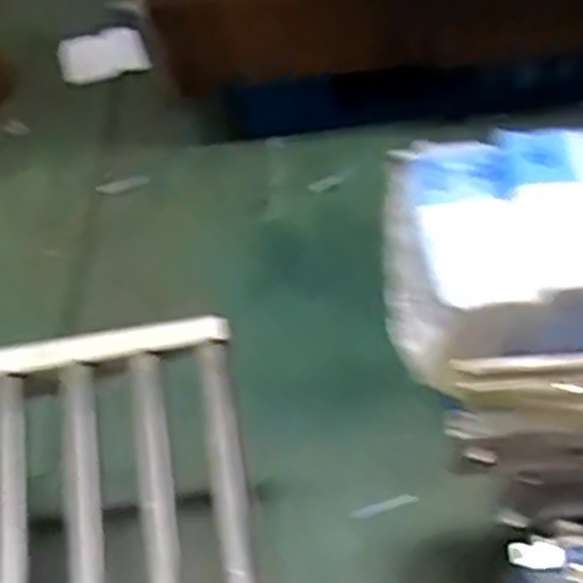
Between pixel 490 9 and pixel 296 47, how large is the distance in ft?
1.210

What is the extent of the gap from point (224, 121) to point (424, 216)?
1271mm

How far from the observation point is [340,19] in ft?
5.055

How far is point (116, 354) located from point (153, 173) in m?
0.766

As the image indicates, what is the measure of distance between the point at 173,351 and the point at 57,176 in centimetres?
97.8

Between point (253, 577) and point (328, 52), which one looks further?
point (328, 52)

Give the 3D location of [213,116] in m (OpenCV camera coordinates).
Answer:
(-0.142, -0.333, 1.719)

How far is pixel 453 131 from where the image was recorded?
1.805 metres

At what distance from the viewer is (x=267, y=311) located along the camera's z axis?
1.653 metres

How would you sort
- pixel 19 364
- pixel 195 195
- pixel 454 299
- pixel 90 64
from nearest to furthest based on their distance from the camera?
pixel 454 299, pixel 19 364, pixel 195 195, pixel 90 64

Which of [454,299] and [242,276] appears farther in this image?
[242,276]

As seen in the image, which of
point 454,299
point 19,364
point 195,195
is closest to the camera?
point 454,299

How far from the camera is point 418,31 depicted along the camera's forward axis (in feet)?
5.211

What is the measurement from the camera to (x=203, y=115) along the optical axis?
1.724 meters

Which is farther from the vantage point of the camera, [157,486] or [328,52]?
[328,52]

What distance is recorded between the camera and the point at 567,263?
0.472 metres

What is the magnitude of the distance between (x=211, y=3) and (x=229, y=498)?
94.0cm

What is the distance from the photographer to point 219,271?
64.23 inches

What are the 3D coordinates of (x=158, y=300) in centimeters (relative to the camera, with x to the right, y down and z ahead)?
(-24.5, 2.5, 163.4)

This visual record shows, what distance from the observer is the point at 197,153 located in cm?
156.2

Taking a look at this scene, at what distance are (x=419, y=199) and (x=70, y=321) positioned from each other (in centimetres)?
123.7

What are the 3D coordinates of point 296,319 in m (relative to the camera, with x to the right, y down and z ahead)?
(0.014, 0.060, 1.654)

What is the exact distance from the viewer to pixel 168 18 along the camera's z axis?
4.981 ft
